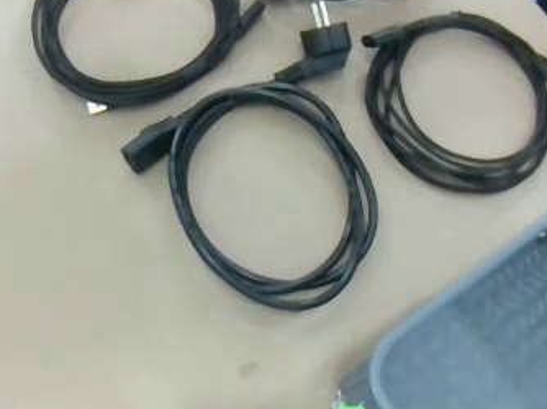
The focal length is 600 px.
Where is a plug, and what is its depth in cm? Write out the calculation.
Location: (326, 43)
Opposite edges: (301, 41), (345, 64)
Apparent span = sqrt((345 - 301)^2 + (64 - 41)^2) = 50 px
Actual span ≈ 3.7 cm
Distance = focal length * actual span / apparent span = 600 * 3.7 / 50 = 44.4 cm
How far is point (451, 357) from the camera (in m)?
0.387
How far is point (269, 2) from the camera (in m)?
0.464
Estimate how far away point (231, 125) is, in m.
0.429
